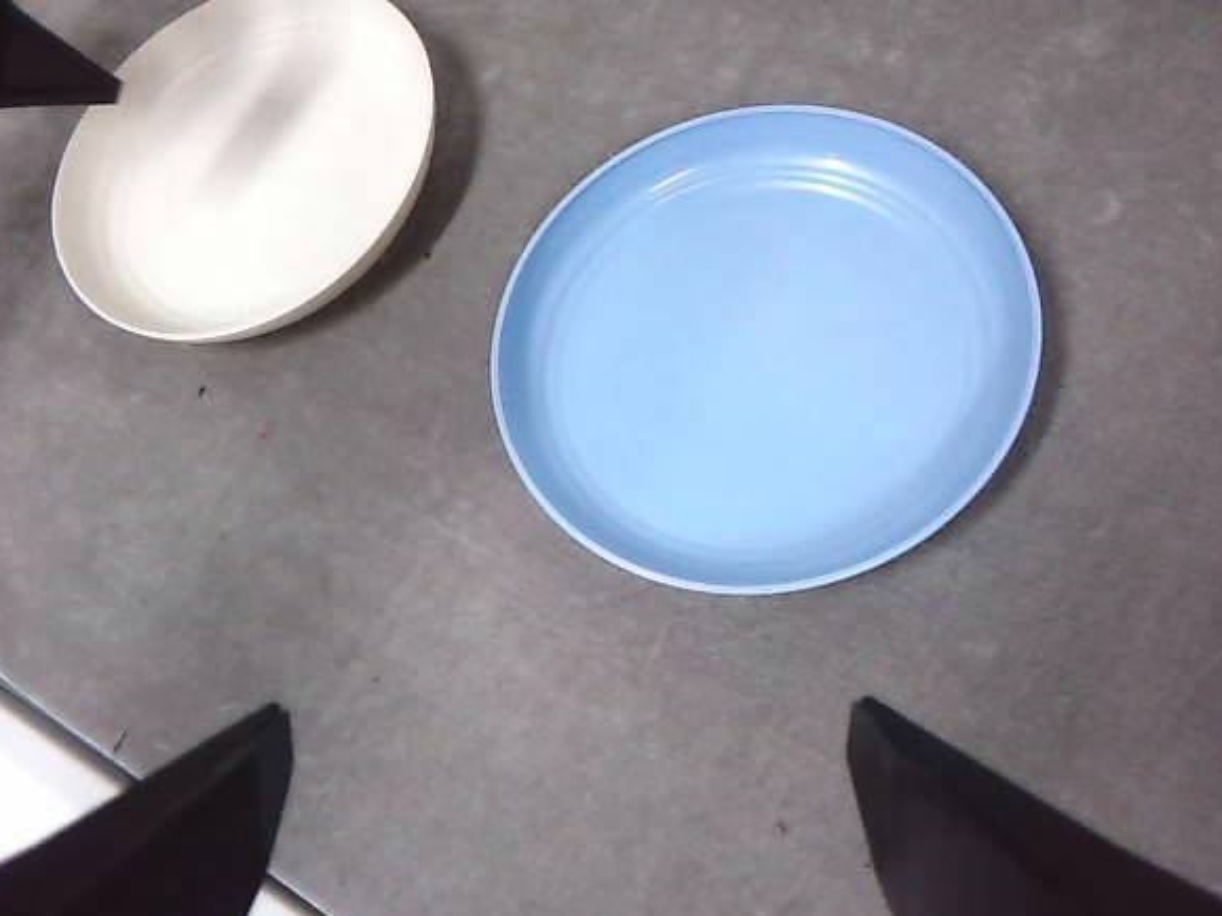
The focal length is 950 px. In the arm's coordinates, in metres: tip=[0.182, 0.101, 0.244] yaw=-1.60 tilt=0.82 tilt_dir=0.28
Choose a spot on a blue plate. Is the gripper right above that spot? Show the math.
Blue plate: pixel (767, 347)
Where the gripper would land: (764, 841)
Gap right in the picture: about 0.014 m
Gap up in the picture: about 0.181 m
Picture right, in the arm's axes = (cos(yaw), sin(yaw)) = (cos(-1.60), sin(-1.60)) = (-0.029, -1.000)
Picture up, in the arm's axes = (-sin(yaw), cos(yaw)) = (1.000, -0.029)
Move = gap right * picture right + gap up * picture up = 0.014 * (-0.029, -1.000) + 0.181 * (1.000, -0.029) = (0.181, -0.019) m
Goal = tip + move = (0.182, 0.101) + (0.181, -0.019) = (0.363, 0.082) m
Length of the move = sqrt(0.181^2 + (-0.019)^2) = 0.182 m
Lined up (within 0.02 m)? 0.182 >= 0.02, so no
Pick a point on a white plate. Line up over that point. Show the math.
White plate: pixel (250, 174)
Where the gripper would land: (764, 841)
Gap right in the picture: about -0.228 m
Gap up in the picture: about 0.310 m
Picture right, in the arm's axes = (cos(yaw), sin(yaw)) = (cos(-1.60), sin(-1.60)) = (-0.029, -1.000)
Picture up, in the arm's axes = (-sin(yaw), cos(yaw)) = (1.000, -0.029)
Move = gap right * picture right + gap up * picture up = -0.228 * (-0.029, -1.000) + 0.310 * (1.000, -0.029) = (0.317, 0.219) m
Goal = tip + move = (0.182, 0.101) + (0.317, 0.219) = (0.499, 0.320) m
Length of the move = sqrt(0.317^2 + 0.219^2) = 0.385 m
Lined up already (within 0.02 m)? 0.385 >= 0.02, so no
